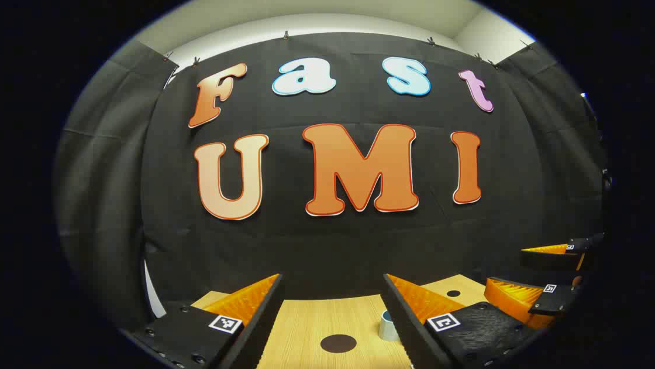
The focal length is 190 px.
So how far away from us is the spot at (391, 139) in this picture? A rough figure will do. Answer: Approximately 60 centimeters.
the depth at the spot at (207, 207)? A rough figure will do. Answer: Roughly 60 centimeters.
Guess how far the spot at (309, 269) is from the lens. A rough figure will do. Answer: It's 58 centimeters away.
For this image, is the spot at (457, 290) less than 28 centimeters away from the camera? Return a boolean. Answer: false
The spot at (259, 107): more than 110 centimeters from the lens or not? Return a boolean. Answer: false
